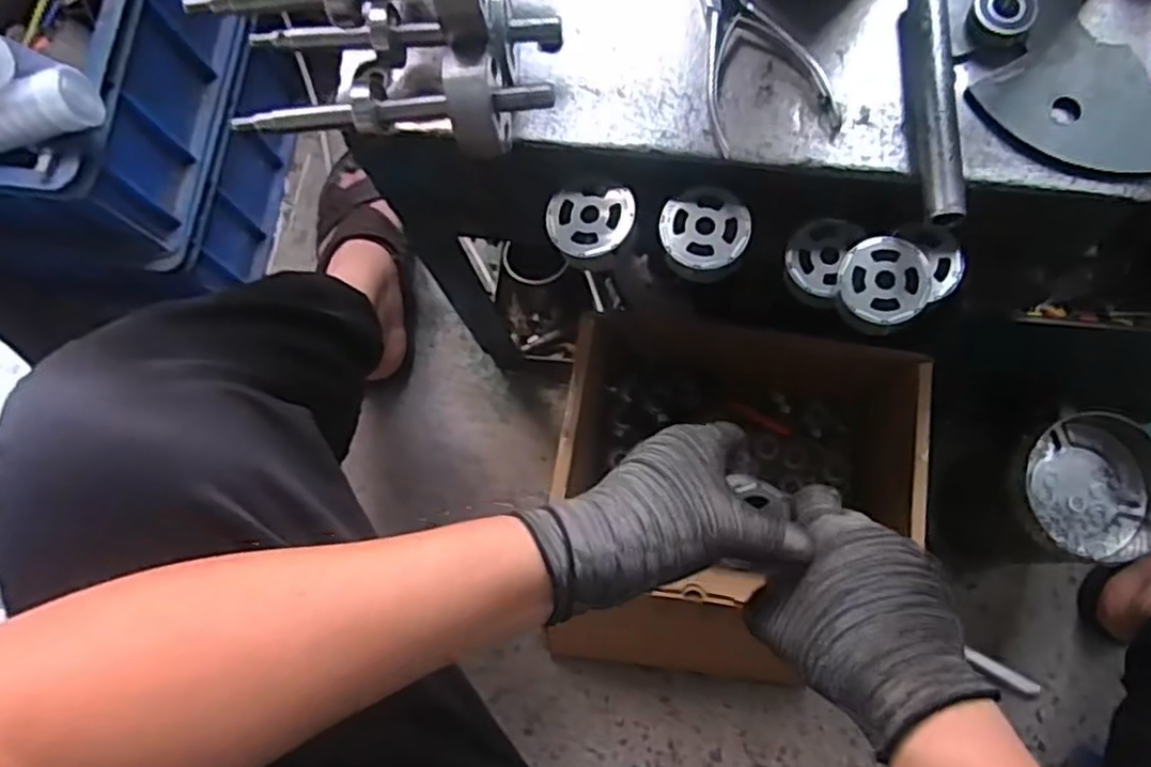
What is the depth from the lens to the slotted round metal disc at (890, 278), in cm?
42.8
